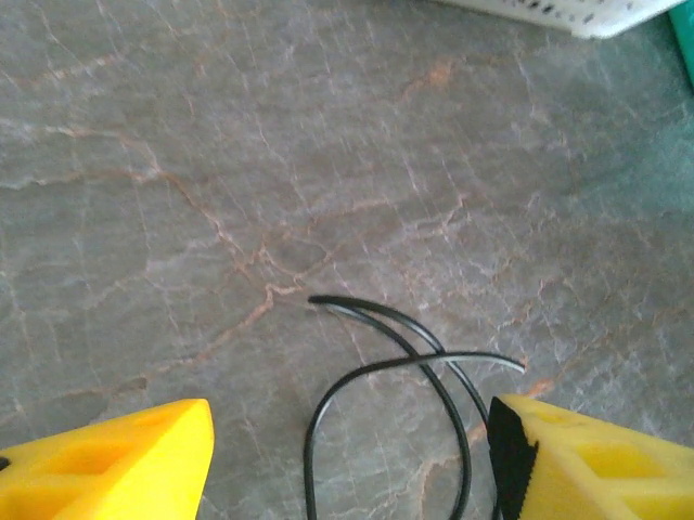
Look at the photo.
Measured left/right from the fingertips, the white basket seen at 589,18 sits 14.5 centimeters right.
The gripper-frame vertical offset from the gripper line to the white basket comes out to 9.3 centimeters up.
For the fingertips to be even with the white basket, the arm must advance 22.6 centimeters.
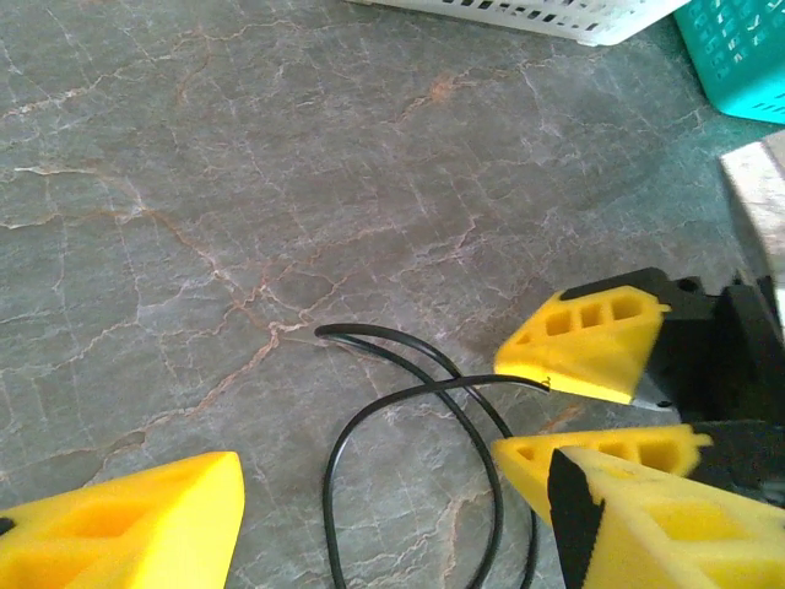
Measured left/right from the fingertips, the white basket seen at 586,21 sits 10.8 centimeters right.
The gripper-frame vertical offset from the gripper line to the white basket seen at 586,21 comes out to 9.4 centimeters up.
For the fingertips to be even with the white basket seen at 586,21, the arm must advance 24.3 centimeters.
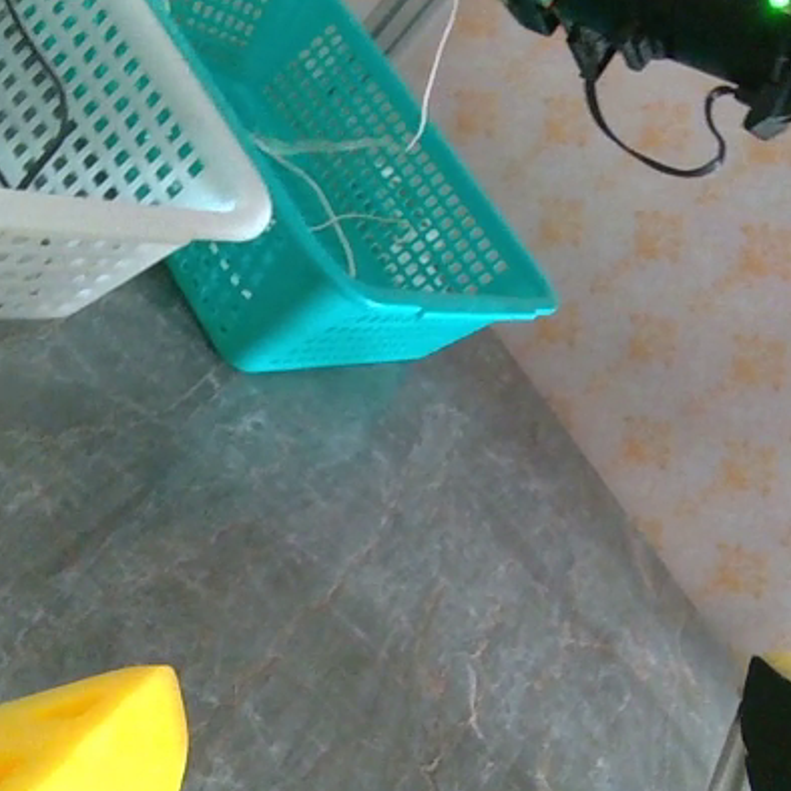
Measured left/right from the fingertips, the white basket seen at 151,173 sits 14.4 centimeters left.
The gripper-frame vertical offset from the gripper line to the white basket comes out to 1.2 centimeters up.
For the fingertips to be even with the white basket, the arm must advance 29.2 centimeters.
